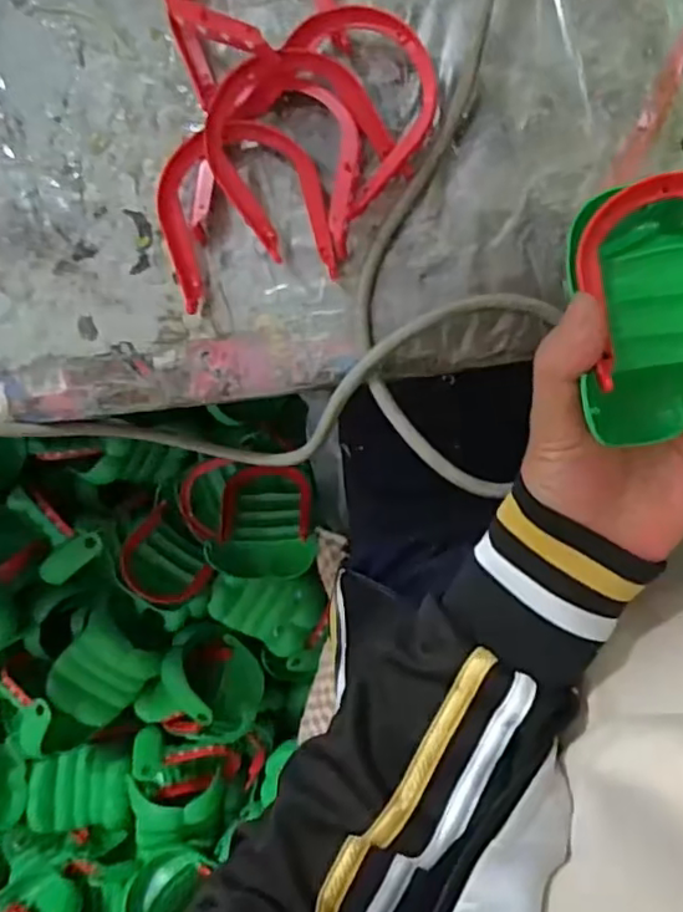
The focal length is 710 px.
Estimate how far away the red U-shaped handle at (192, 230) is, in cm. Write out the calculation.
Edge pixels: (166, 163), (333, 261)
Actual span: about 8.7 cm
Span in pixels = sqrt((333 - 166)^2 + (261 - 163)^2) = 194 px
Depth = focal length * actual span / span in pixels = 710 * 8.7 / 194 = 31.8 cm
